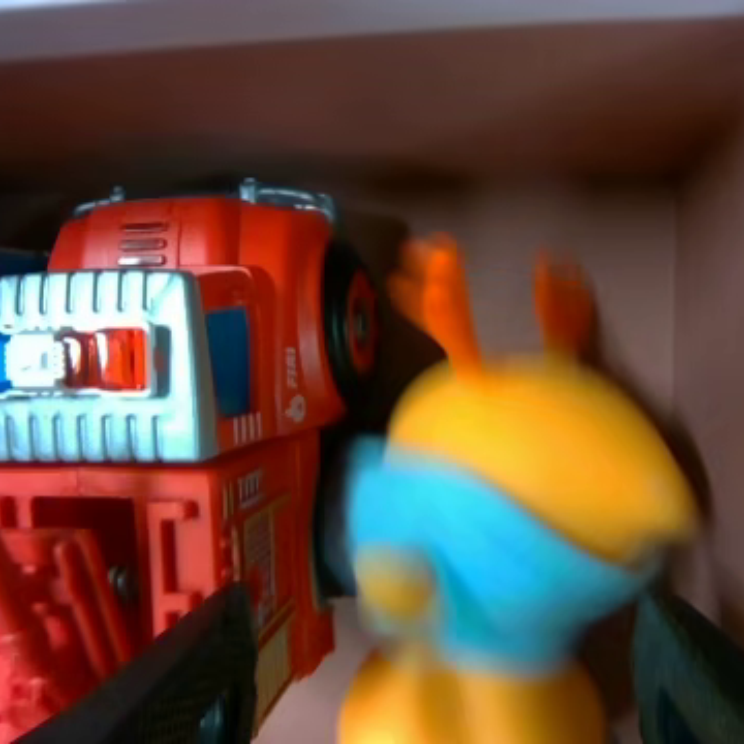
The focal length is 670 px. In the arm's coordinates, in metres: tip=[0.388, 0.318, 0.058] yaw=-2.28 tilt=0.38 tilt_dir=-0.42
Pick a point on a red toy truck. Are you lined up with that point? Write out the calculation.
Red toy truck: pixel (164, 360)
Where the gripper would land: (482, 500)
Offset right in the image ≈ -0.043 m
Offset up in the image ≈ 0.035 m
Image right, in the arm's axes = (cos(yaw), sin(yaw)) = (cos(-2.28), sin(-2.28)) = (-0.651, -0.759)
Image up, in the arm's axes = (-sin(yaw), cos(yaw)) = (0.759, -0.651)
Move = offset right × image right + offset up × image up = -0.043 × (-0.651, -0.759) + 0.035 × (0.759, -0.651) = (0.055, 0.010) m
Target = tip + move = (0.388, 0.318) + (0.055, 0.010) = (0.443, 0.328) m
Length of the move = √(0.055² + 0.010²) = 0.056 m
Lined up (within 0.02 m)? 0.056 ≥ 0.02, so no
